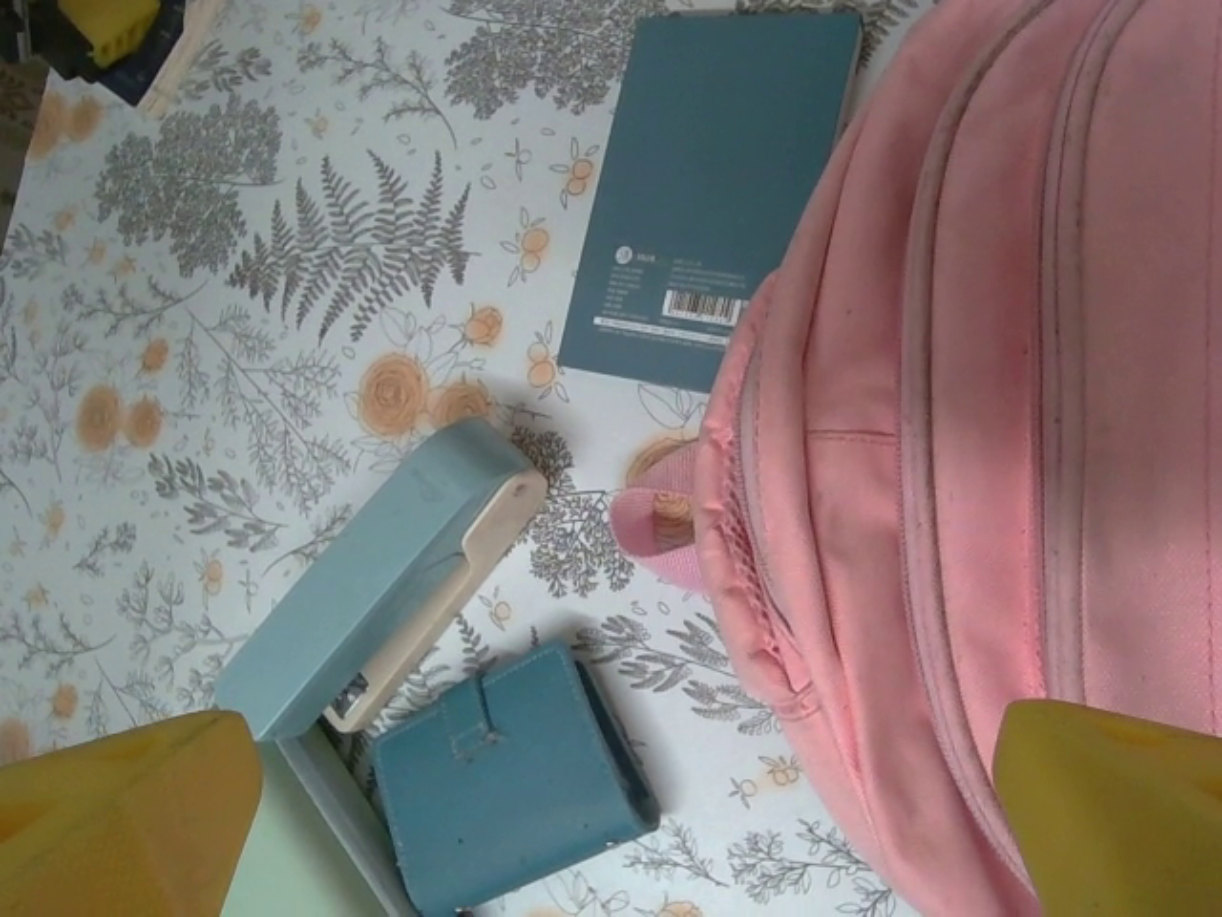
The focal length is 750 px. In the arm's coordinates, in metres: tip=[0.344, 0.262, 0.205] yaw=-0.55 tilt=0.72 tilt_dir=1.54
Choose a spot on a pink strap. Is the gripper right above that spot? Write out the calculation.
Pink strap: pixel (634, 526)
Going straight down, the gripper lands at: (798, 658)
Gap right in the image ~ -0.067 m
Gap up in the image ~ 0.044 m
Image right, in the arm's axes = (cos(yaw), sin(yaw)) = (cos(-0.55), sin(-0.55)) = (0.853, -0.523)
Image up, in the arm's axes = (-sin(yaw), cos(yaw)) = (0.523, 0.853)
Move = gap right * image right + gap up * image up = -0.067 * (0.853, -0.523) + 0.044 * (0.523, 0.853) = (-0.034, 0.073) m
Target = tip + move = (0.344, 0.262) + (-0.034, 0.073) = (0.310, 0.335) m
Distance to move = sqrt((-0.034)**2 + 0.073**2) = 0.081 m
Lined up (within 0.02 m)? 0.081 >= 0.02, so no
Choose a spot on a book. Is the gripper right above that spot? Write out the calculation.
Book: pixel (728, 125)
Going straight down, the gripper lands at: (798, 658)
Gap right in the image ~ -0.024 m
Gap up in the image ~ 0.195 m
Image right, in the arm's axes = (cos(yaw), sin(yaw)) = (cos(-0.55), sin(-0.55)) = (0.853, -0.523)
Image up, in the arm's axes = (-sin(yaw), cos(yaw)) = (0.523, 0.853)
Move = gap right * image right + gap up * image up = -0.024 * (0.853, -0.523) + 0.195 * (0.523, 0.853) = (0.082, 0.179) m
Target = tip + move = (0.344, 0.262) + (0.082, 0.179) = (0.426, 0.441) m
Distance to move = sqrt(0.082**2 + 0.179**2) = 0.197 m
Lined up (within 0.02 m)? 0.197 >= 0.02, so no
